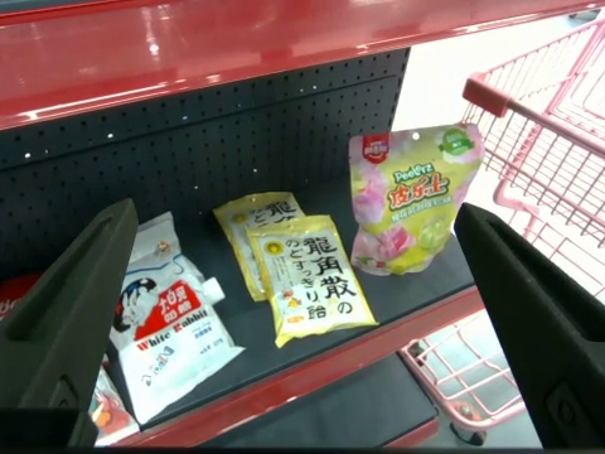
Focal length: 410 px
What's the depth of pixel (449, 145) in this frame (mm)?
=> Depth: 529 mm.
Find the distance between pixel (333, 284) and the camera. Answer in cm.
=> About 55.8 cm.
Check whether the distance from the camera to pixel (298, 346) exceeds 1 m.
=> no
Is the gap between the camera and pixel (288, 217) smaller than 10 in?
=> no
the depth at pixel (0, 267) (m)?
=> It's 0.543 m away.
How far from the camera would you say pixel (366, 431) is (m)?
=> Close to 0.830 m.
